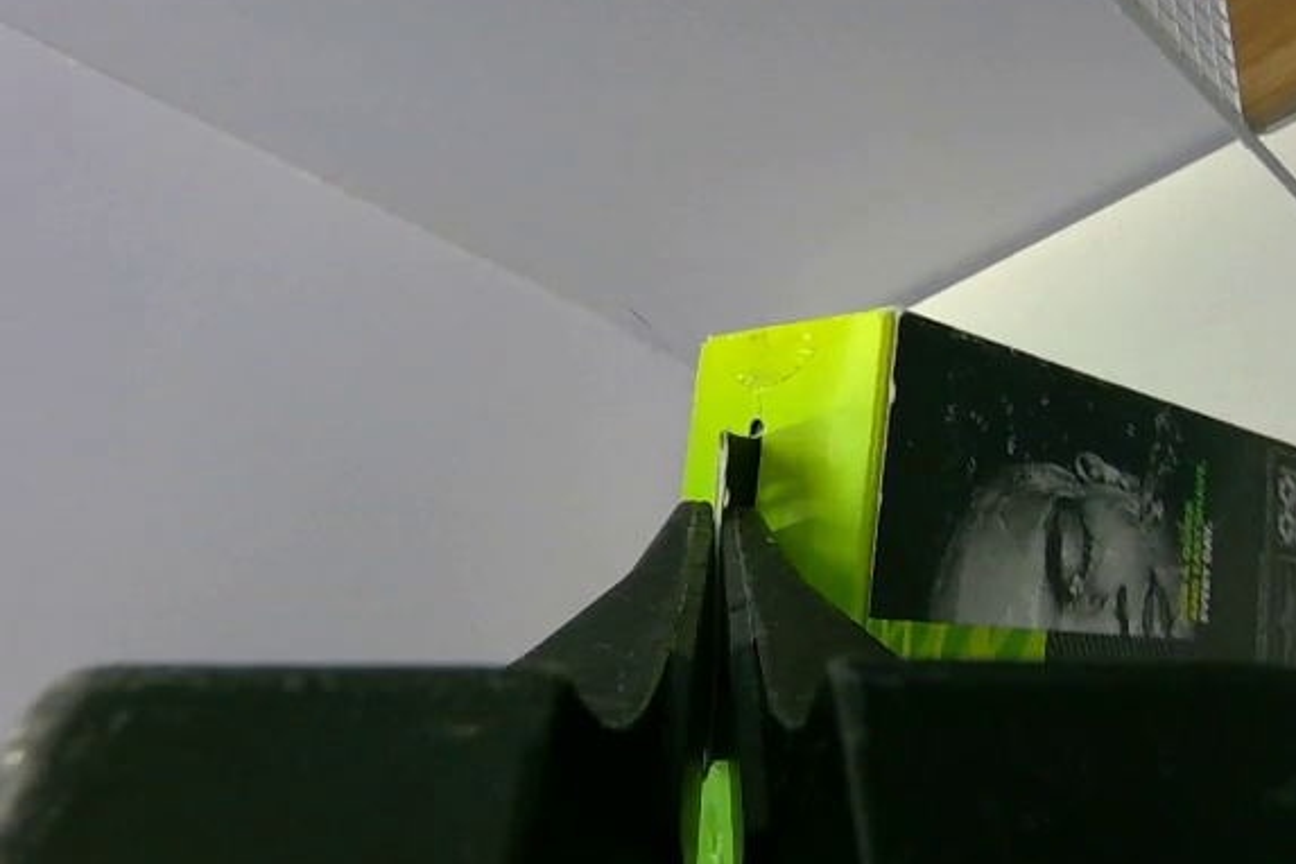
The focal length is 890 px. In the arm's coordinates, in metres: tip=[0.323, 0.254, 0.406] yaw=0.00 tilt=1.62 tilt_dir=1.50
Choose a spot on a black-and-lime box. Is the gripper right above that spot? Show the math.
Black-and-lime box: pixel (991, 503)
Spot straight below the gripper: right of the image
Gap right in the image ≈ 0.029 m (measured in the arm's xy plane; from this camera angle, the point appears left of the landing spot)
Gap up in the image ≈ 0.001 m
Image right, in the arm's axes = (cos(yaw), sin(yaw)) = (cos(0.00), sin(0.00)) = (1.000, 0.000)
Image up, in the arm's axes = (-sin(yaw), cos(yaw)) = (0.000, 1.000)
Move = gap right × image right + gap up × image up = 0.029 × (1.000, 0.000) + 0.001 × (0.000, 1.000) = (0.029, 0.001) m
Target = tip + move = (0.323, 0.254) + (0.029, 0.001) = (0.352, 0.255) m
Distance to move = √(0.029² + 0.001²) = 0.029 m
Lined up (within 0.02 m)? 0.029 ≥ 0.02, so no
